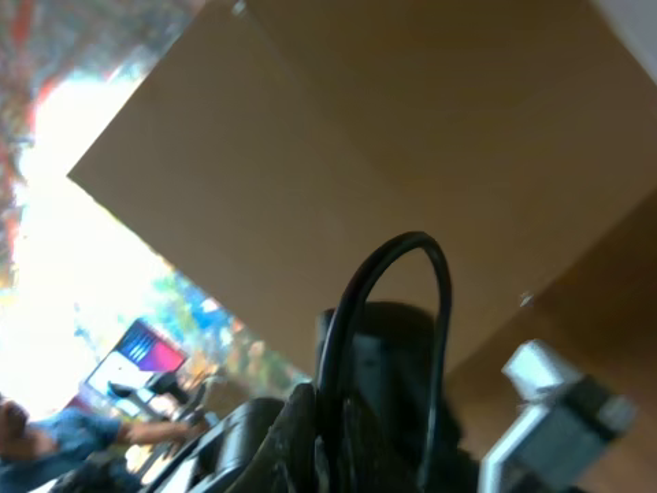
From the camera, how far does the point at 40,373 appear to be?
2425mm

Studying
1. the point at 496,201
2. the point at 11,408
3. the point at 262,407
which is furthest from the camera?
the point at 11,408

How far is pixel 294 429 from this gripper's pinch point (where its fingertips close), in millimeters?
25

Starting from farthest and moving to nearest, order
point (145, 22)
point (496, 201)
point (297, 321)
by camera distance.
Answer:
point (145, 22) → point (297, 321) → point (496, 201)

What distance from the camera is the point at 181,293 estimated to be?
7.671 feet

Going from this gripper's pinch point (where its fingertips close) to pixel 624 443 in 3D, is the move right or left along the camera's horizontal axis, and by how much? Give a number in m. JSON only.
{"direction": "right", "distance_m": 0.352}

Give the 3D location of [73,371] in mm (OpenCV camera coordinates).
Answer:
(-1392, 683, 2422)

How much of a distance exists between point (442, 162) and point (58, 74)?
2087mm

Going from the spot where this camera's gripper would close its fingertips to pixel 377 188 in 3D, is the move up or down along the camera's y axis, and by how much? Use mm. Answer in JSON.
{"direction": "up", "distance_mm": 135}

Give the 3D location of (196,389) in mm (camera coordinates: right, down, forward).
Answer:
(-657, 712, 2215)

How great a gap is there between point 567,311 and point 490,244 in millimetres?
167

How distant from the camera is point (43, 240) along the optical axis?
2.27 metres

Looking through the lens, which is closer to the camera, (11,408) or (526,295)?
(526,295)

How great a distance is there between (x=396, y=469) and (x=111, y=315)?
2.60 metres

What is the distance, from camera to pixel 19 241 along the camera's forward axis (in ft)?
7.46

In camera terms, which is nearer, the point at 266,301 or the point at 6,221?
the point at 266,301

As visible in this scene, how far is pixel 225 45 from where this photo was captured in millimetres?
705

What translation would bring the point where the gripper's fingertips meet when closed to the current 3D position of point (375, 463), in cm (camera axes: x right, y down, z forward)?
(0.6, -0.4, -3.3)

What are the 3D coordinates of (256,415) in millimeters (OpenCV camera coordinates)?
(-45, 105, 277)

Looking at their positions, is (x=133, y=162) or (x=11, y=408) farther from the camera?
(x=11, y=408)

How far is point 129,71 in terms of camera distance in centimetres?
208.8

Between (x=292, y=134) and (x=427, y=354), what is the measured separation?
57.6 cm

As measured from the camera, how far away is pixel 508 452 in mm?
201

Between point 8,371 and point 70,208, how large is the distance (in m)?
1.00

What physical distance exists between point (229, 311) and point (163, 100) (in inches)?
14.93

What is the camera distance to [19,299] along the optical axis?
234.2 cm

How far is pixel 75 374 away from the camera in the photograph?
7.958 ft
